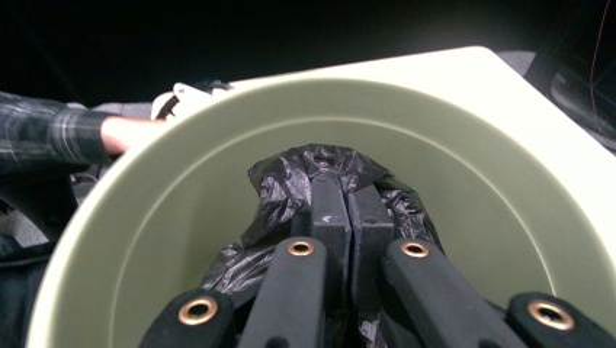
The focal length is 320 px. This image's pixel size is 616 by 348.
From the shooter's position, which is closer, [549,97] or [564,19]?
[564,19]

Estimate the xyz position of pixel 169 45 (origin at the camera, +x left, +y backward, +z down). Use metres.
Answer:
(0.497, -1.130, -0.462)

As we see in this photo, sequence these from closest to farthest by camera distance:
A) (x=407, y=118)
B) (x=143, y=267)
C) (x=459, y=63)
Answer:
(x=143, y=267), (x=407, y=118), (x=459, y=63)

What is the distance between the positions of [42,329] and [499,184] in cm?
20.6

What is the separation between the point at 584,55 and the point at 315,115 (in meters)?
1.630

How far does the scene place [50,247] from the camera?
448 mm

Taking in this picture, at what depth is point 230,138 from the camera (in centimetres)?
19.4

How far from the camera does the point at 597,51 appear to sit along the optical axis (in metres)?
1.247

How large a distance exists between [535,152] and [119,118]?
388 mm

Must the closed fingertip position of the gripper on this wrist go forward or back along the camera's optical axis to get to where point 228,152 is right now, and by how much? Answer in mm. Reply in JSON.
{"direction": "forward", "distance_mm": 84}

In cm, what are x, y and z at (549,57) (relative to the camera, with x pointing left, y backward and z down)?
(-102.0, -131.8, -49.2)

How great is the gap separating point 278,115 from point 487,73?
47.8 cm

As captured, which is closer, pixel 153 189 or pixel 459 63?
pixel 153 189

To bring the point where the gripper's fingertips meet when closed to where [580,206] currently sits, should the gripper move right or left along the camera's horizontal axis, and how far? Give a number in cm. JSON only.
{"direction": "right", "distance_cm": 10.4}

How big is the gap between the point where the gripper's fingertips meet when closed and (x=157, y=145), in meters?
0.103

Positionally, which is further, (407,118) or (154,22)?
(154,22)

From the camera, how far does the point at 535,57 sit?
1.372 meters

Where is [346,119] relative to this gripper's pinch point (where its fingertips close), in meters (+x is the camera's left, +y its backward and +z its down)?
(-0.016, -0.093, -0.042)

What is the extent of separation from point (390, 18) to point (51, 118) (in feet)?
3.795

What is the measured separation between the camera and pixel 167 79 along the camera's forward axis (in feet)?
4.026

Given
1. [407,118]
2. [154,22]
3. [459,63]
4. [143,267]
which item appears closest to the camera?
[143,267]

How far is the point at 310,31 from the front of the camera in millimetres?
1171

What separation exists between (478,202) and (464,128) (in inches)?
1.75

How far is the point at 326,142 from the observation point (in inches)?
8.36

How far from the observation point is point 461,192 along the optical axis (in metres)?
0.192

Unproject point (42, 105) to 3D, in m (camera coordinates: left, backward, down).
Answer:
(0.307, -0.363, -0.080)

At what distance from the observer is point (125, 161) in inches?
6.05
